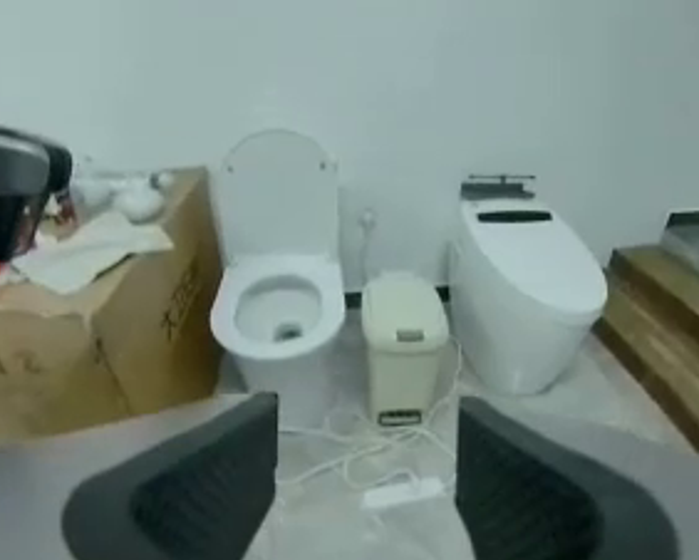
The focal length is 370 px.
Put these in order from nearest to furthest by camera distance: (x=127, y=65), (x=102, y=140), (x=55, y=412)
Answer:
(x=55, y=412) < (x=127, y=65) < (x=102, y=140)

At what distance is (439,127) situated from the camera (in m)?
1.225

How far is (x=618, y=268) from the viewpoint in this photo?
1.592 m

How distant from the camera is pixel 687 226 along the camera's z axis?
1.591 m

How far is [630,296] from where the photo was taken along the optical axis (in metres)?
1.462

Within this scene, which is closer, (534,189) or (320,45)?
(320,45)

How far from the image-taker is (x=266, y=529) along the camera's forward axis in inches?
35.15

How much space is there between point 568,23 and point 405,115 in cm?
71.8

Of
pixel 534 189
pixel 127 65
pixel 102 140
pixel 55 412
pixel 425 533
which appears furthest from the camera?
pixel 534 189

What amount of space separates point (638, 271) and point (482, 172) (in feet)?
3.044

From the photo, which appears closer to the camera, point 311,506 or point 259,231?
point 311,506

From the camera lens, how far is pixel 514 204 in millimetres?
1268

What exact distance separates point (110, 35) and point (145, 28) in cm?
12.8

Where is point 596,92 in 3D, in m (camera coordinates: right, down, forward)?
(0.979, -0.707, 1.180)

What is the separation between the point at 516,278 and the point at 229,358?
1.042 m

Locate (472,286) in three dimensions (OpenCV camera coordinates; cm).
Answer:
(40.7, 2.7, 121.4)

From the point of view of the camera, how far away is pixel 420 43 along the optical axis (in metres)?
1.057

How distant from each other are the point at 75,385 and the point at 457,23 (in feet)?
4.656

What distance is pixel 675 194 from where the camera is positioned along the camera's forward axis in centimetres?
148.0

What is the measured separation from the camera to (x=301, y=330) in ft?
3.888

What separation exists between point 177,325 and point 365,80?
948 mm

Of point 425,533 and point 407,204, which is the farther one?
point 407,204

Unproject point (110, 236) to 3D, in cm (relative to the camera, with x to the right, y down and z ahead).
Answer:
(-55.1, -8.4, 78.1)
